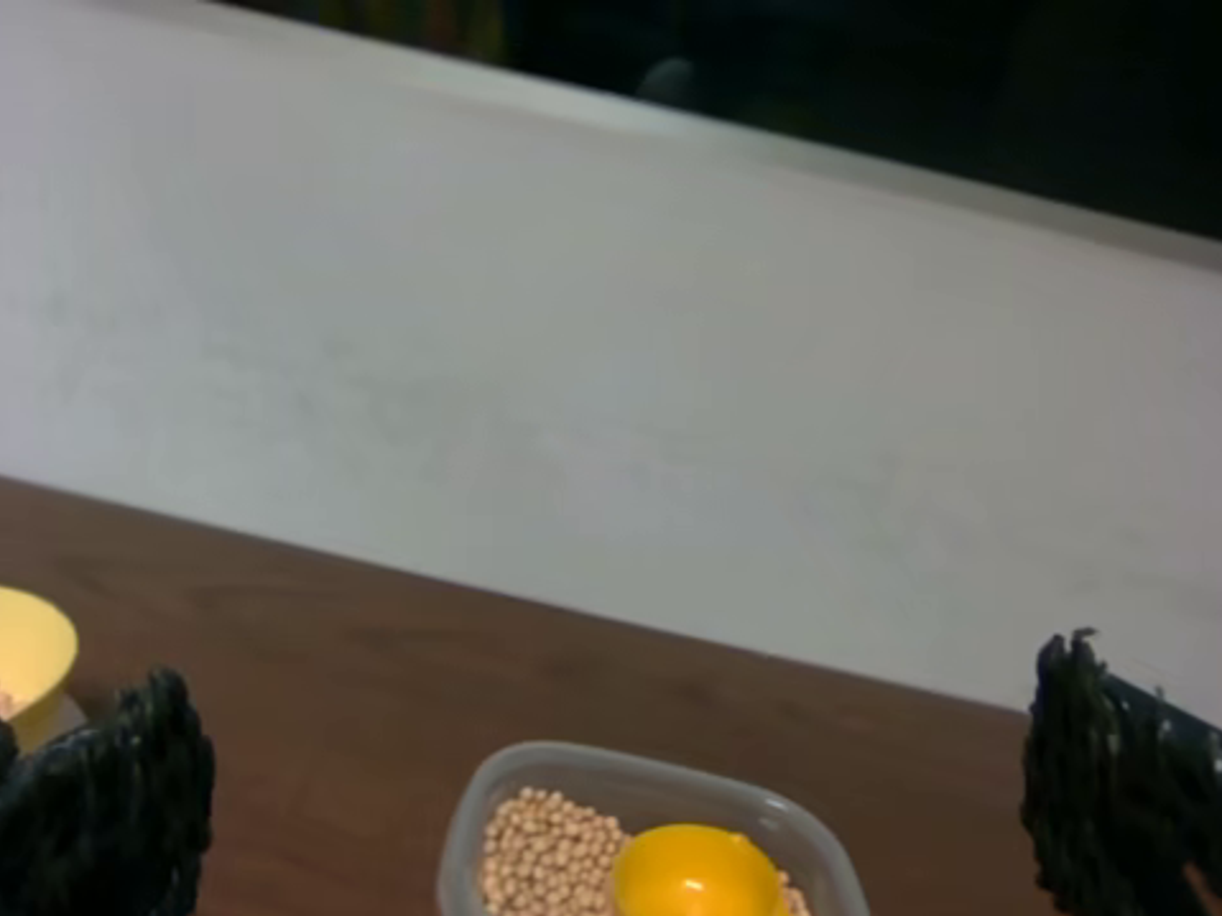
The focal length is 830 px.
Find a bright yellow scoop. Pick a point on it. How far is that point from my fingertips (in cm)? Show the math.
Where the fingertips would meet: at (595, 759), depth ~ 9.5 cm
Bright yellow scoop: at (692, 871), depth ~ 32.1 cm
Ahead = object depth - fingertip depth = 32.1 - 9.5 = 22.6 cm
Right of the fingertips ~ 3.7 cm
Down from the fingertips ~ 12.7 cm
Straight-line distance = sqrt(ahead**2 + right**2 + down**2) = sqrt(22.6**2 + 3.7**2 + 12.7**2) = 26.2 cm
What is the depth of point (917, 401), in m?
0.595
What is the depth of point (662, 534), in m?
0.627
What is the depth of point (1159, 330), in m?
0.576
